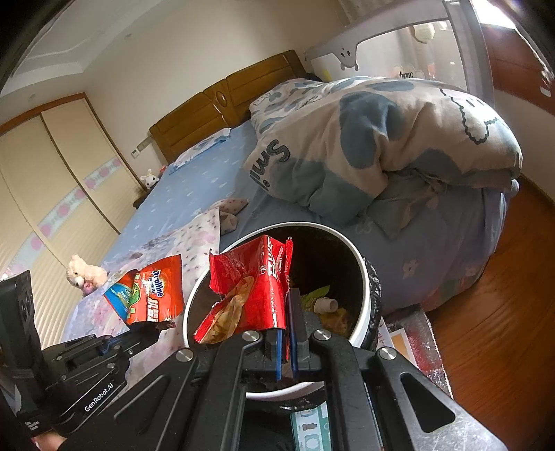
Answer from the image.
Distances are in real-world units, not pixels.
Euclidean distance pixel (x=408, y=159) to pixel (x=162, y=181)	194.4 cm
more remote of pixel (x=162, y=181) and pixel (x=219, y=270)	pixel (x=162, y=181)
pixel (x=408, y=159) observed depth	26.9 cm
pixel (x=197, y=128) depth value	192.0 cm
